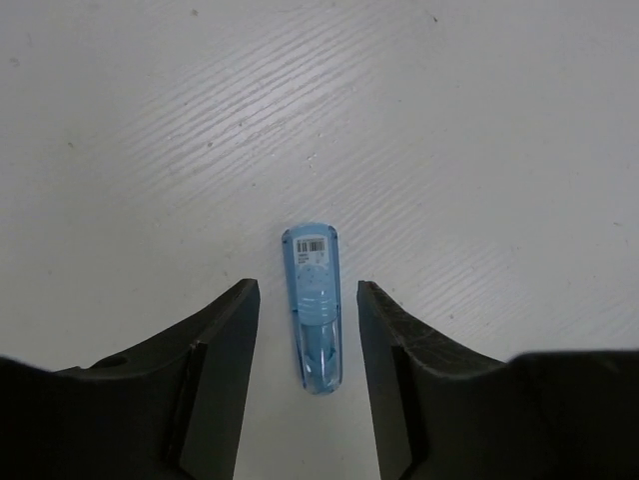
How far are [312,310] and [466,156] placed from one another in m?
0.12

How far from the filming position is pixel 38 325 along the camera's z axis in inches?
7.02

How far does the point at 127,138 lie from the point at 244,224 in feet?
0.22

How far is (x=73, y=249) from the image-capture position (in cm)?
18.0

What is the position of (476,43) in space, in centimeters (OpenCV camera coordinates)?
(8.3, -10.8, 20.8)

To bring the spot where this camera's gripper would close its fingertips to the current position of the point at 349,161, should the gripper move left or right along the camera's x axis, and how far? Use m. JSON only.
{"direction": "right", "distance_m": 0.020}

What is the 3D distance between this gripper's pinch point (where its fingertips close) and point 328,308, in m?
0.04

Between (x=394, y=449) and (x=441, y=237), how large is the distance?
14.2cm

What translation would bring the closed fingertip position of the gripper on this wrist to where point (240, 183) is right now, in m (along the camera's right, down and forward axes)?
(-0.034, -0.046, 0.041)

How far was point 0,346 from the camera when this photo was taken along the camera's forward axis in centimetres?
17.6

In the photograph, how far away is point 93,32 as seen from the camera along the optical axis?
0.18 metres

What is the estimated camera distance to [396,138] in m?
0.20

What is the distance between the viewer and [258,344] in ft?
0.64

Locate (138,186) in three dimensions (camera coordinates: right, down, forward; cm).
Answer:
(-8.7, -2.8, 18.3)

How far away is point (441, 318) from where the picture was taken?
208 mm

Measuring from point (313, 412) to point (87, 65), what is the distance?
19.9 centimetres

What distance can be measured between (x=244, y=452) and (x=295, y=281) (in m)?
0.09

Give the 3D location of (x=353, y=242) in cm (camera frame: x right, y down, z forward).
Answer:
(1.6, -0.2, 20.0)

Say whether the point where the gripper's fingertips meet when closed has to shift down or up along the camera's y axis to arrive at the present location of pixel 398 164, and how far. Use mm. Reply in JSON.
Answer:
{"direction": "up", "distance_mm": 58}

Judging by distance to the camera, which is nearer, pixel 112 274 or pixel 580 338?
pixel 112 274

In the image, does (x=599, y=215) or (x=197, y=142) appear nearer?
(x=197, y=142)

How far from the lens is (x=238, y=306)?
0.12 m

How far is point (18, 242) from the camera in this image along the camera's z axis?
176mm

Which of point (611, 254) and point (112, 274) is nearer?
point (112, 274)

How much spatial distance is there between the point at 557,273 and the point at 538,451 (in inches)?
8.47
